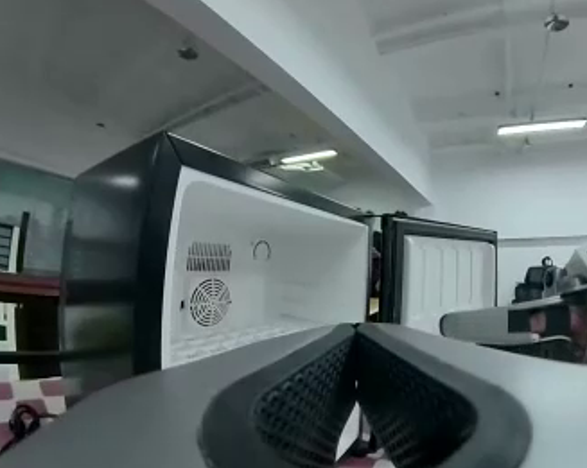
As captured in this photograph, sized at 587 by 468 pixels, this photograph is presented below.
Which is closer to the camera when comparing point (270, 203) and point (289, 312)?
point (270, 203)

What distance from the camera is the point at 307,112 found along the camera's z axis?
6.075ft

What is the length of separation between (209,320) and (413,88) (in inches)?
148.72

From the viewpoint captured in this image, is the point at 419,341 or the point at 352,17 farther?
the point at 352,17

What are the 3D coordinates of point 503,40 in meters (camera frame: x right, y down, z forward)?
(2.171, -2.058, 1.874)

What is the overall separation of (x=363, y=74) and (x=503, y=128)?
6.843 ft

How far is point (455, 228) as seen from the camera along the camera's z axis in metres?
0.544

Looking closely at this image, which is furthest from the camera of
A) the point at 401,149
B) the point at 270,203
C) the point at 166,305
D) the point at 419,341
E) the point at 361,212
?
the point at 401,149

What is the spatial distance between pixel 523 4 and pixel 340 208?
3053 millimetres

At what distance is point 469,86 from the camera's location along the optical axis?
2.767m

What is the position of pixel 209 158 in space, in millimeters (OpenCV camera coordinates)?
(-72, -61, 224)

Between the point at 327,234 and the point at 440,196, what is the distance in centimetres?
451.6

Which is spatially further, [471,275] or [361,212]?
[471,275]

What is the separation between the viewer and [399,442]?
7.9 centimetres

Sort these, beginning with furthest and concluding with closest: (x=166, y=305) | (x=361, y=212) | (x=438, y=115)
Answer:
1. (x=438, y=115)
2. (x=361, y=212)
3. (x=166, y=305)

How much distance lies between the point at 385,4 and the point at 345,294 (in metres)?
2.929

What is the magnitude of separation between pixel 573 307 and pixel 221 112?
4.405 metres

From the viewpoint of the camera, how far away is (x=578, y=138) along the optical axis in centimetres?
270.7

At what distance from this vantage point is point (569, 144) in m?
2.840

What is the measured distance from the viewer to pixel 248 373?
3.09 inches

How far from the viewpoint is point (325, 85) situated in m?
1.749

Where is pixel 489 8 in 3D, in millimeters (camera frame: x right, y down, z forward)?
(1770, -2141, 1588)

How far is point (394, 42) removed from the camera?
2352mm
